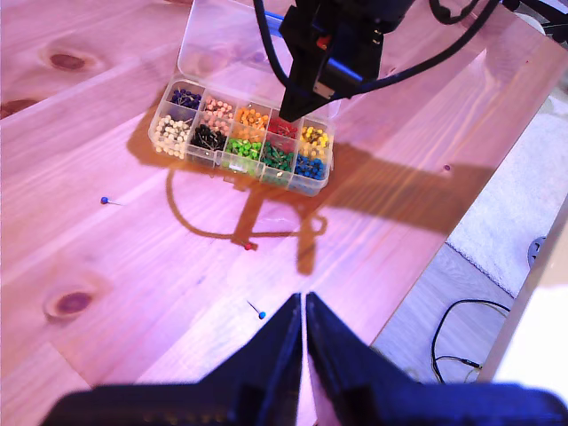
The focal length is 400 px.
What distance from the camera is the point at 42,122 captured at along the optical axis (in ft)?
0.875

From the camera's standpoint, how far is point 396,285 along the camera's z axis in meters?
0.276

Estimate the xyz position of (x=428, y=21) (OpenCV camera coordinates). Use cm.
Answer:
(15.4, -21.9, 45.0)

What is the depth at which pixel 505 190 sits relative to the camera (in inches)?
59.88

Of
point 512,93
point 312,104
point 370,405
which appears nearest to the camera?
point 370,405

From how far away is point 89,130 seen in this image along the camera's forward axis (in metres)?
0.273

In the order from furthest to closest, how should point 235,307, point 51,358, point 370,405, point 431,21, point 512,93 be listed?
point 431,21 → point 512,93 → point 235,307 → point 51,358 → point 370,405

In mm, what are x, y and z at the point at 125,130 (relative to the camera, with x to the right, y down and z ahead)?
(-114, -61, 281)

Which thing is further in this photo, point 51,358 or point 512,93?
point 512,93

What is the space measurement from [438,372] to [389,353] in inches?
5.62

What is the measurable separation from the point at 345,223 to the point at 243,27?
0.209 m

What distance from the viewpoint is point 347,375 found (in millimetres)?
81

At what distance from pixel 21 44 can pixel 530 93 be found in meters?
0.475

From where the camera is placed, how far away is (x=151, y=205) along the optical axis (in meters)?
0.258

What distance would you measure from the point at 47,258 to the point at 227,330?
10.9 centimetres

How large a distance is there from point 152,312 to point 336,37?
0.174 m

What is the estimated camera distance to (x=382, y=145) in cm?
33.8

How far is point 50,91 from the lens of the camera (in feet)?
0.919

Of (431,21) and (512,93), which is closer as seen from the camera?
(512,93)

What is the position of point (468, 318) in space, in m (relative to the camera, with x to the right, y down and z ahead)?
(0.533, 0.300, 1.207)

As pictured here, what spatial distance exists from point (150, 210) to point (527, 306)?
0.882 feet

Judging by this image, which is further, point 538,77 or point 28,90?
point 538,77

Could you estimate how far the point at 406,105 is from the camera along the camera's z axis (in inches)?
14.60
